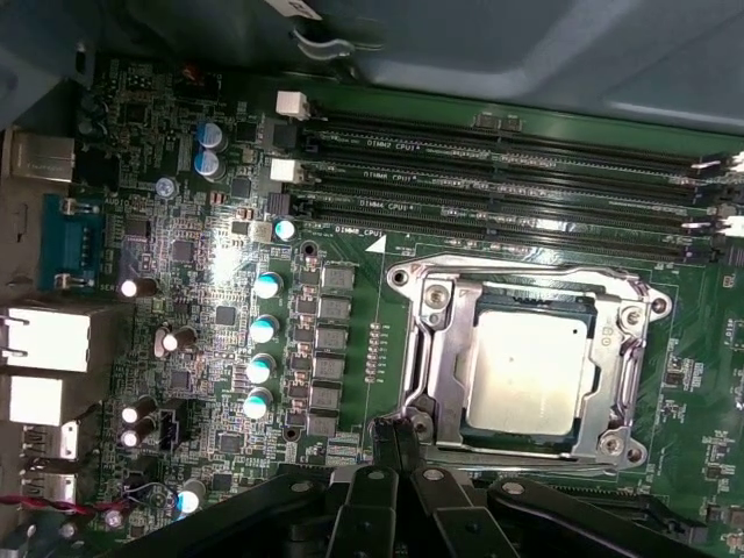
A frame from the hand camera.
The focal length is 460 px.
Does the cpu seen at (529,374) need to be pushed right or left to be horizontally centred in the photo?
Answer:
left
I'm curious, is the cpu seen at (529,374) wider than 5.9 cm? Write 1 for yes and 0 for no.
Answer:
0
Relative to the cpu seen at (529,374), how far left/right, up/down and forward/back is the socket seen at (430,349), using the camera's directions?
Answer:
3.4 cm to the left, 0.9 cm up, 0.1 cm forward
